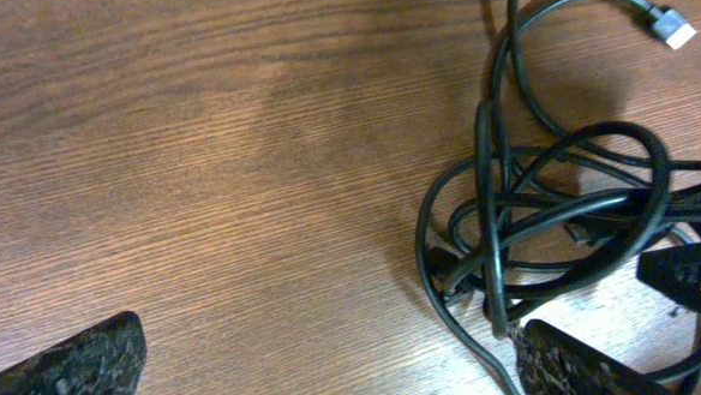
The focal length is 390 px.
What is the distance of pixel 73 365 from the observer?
0.223ft

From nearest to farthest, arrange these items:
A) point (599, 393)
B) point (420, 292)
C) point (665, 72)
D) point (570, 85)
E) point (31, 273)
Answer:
point (599, 393) → point (31, 273) → point (420, 292) → point (570, 85) → point (665, 72)

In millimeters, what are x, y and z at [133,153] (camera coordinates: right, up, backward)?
(-104, 21, -182)

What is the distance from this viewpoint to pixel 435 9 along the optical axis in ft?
0.732

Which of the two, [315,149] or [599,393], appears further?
[315,149]

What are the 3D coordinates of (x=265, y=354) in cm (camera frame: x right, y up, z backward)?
(-4.4, -8.1, -19.9)

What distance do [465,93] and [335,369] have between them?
6.74 inches

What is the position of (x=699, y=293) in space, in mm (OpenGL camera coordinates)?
(163, -45, -186)

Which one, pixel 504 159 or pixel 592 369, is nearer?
pixel 592 369

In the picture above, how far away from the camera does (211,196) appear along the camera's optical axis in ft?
0.629

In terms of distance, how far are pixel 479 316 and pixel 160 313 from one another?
0.574 ft

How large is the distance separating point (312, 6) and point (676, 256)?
22.3cm

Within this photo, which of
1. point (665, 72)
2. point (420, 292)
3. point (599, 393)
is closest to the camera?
point (599, 393)

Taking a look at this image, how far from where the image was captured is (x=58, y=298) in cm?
17.4

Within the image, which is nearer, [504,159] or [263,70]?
[263,70]

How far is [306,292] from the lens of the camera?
20.4 centimetres

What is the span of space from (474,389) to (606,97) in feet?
0.662

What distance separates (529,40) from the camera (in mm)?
240

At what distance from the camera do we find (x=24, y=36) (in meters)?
0.170

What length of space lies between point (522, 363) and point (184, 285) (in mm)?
155

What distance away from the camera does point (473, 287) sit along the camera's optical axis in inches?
8.59

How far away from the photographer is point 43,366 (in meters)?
0.064

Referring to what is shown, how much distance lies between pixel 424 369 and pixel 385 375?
2.3 cm
